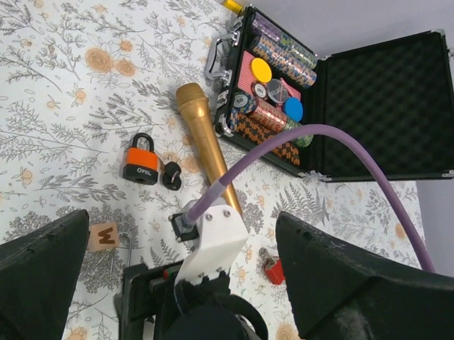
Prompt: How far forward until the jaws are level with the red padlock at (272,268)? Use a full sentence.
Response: Ignoring sideways offset, the red padlock at (272,268) is ahead of the fingertips along the tool axis by 118mm.

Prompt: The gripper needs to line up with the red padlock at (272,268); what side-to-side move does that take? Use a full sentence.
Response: To be in line with the red padlock at (272,268), the fingertips should slide 139mm to the right.

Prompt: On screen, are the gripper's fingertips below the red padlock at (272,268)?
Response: No.

